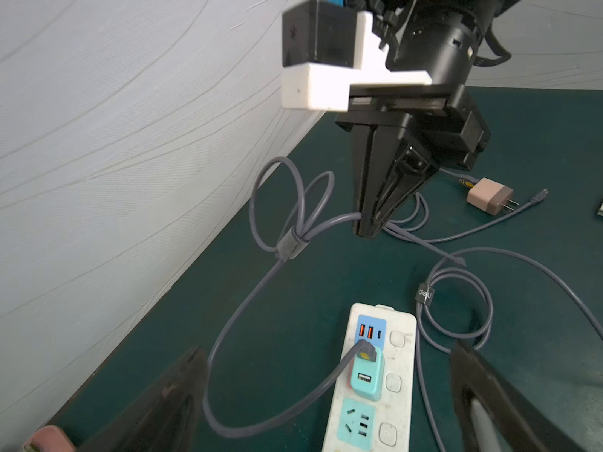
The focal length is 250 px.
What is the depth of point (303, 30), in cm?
11.0
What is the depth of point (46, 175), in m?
0.309
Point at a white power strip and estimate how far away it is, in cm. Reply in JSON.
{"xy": [365, 426], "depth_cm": 25.2}
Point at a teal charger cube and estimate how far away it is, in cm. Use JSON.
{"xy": [368, 371], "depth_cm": 25.1}
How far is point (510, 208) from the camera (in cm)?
37.0
